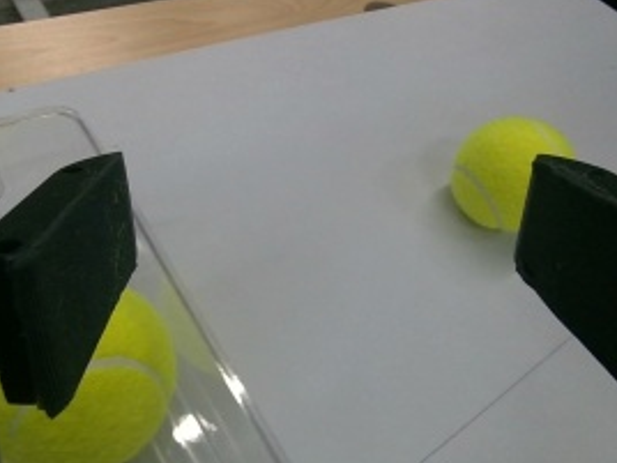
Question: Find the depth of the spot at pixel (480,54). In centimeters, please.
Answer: 43.6

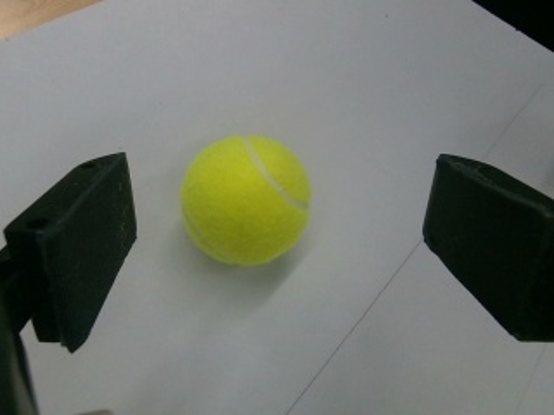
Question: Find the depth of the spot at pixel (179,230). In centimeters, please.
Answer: 21.3

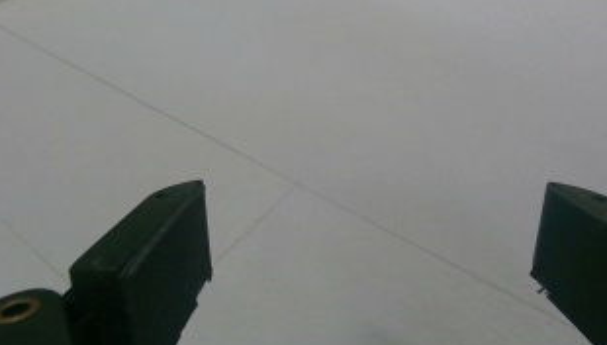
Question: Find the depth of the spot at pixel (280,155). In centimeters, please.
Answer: 21.4

